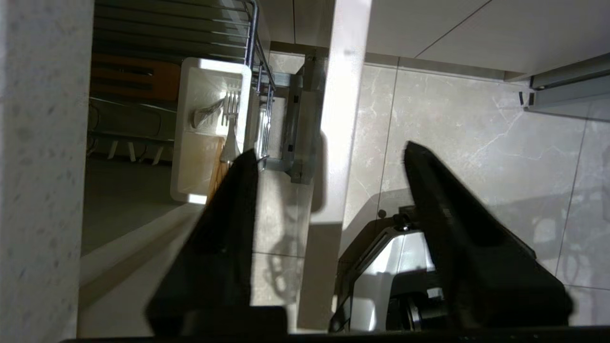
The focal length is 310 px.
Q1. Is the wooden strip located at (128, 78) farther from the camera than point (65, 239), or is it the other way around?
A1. the wooden strip located at (128, 78)

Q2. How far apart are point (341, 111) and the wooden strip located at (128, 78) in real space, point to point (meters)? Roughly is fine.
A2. 0.30 meters

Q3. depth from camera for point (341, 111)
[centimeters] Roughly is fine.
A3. 17 centimeters

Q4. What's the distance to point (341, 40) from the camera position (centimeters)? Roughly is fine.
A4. 16 centimeters

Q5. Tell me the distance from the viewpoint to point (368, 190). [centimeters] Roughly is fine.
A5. 95 centimeters

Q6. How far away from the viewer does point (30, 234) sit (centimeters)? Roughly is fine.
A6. 11 centimeters

